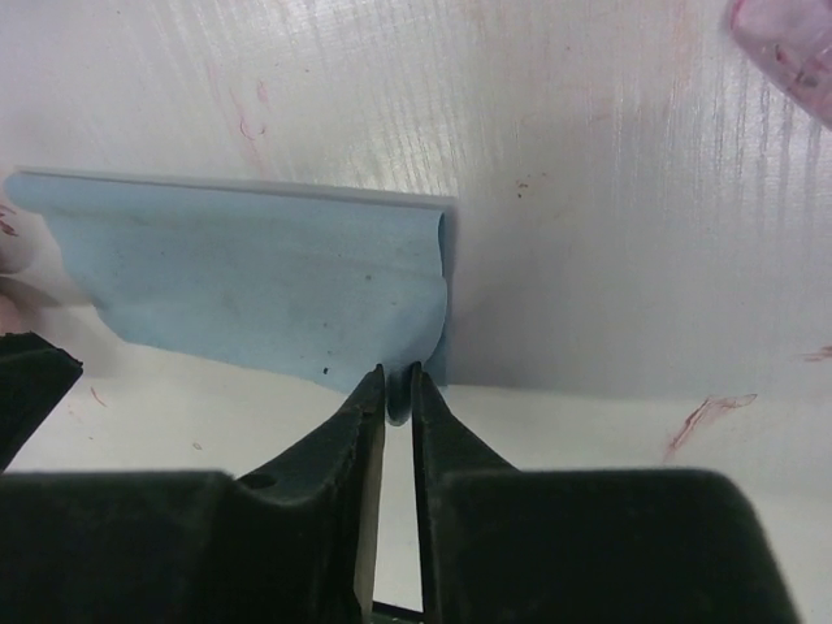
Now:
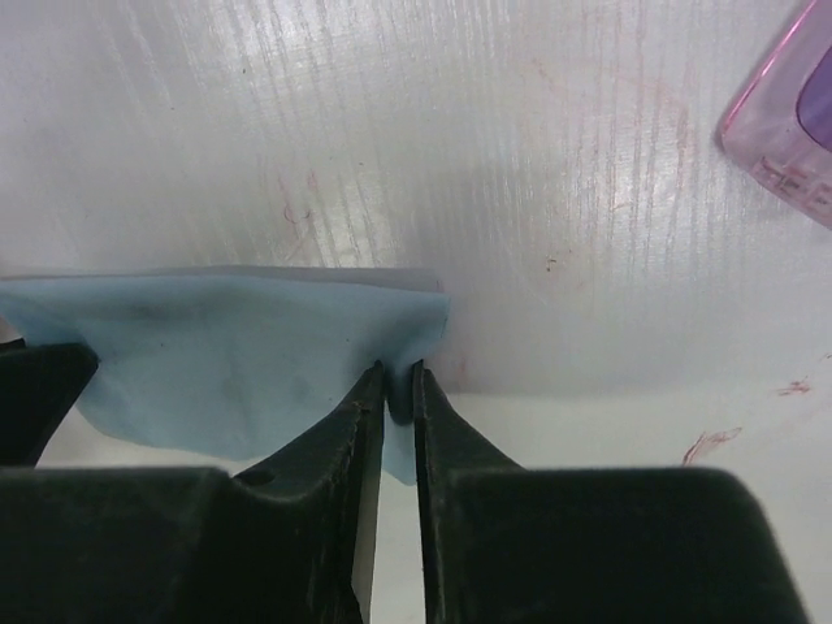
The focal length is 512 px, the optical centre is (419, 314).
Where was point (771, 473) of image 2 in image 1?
[793, 450]
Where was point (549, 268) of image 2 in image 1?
[520, 194]
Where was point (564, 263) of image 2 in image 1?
[538, 188]
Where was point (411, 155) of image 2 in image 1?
[358, 59]
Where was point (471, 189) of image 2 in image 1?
[426, 98]
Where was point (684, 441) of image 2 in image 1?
[688, 402]
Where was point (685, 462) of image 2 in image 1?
[688, 426]
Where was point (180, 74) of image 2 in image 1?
out of view
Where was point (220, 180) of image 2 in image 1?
[176, 92]
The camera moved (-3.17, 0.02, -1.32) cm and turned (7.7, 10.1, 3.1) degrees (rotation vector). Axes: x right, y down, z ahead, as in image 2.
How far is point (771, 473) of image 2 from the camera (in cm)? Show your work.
Match in image 1: (793, 450)
Lens distortion: small
Without the rotation = (793, 450) rotated by (-7.7, -10.1, -3.1) degrees = (689, 491)
Shift in x = 689 − 771 = -82 px
Pixels from centre = 689 − 419 = 270 px
Depth = (focal length × move right − pixels from centre × move ahead) / shift = (512 × (-3.17) − 270 × (-1.32)) / (-82) = (-1623.04 − (-356.4)) / (-82) = -1266.64 / (-82) = 15.4 cm
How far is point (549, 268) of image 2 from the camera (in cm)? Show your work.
Match in image 1: (520, 194)
Lens distortion: small
Without the rotation = (520, 194) rotated by (-7.7, -10.1, -3.1) degrees = (423, 264)
Shift in x = 423 − 549 = -126 px
Pixels from centre = 423 − 419 = 4 px
Depth = (focal length × move right − pixels from centre × move ahead) / shift = (512 × (-3.17) − 4 × (-1.32)) / (-126) = (-1623.04 − (-5.28)) / (-126) = -1617.76 / (-126) = 12.8 cm
